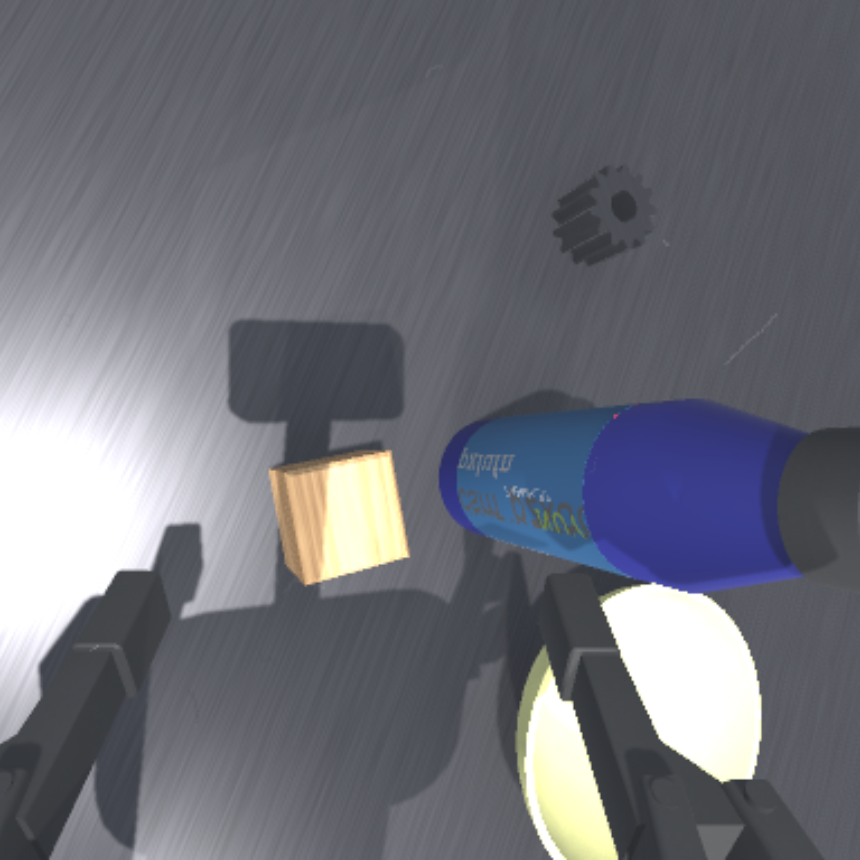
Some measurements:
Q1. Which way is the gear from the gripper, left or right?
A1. right

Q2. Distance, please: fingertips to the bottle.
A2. ~8 cm

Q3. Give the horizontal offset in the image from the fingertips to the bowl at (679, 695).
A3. right 13 cm

